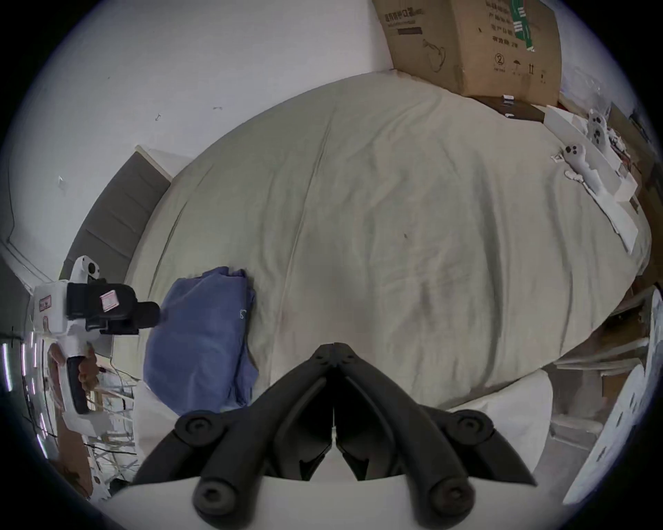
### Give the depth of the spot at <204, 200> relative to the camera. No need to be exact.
453 mm

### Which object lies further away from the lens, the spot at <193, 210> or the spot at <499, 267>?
The spot at <193, 210>

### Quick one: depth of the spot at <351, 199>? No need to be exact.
257 mm

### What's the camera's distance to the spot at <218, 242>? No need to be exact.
327 mm

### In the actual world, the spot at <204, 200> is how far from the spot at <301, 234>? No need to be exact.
396 mm

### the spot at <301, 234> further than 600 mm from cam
No

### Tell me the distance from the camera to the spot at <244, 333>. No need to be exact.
205 mm

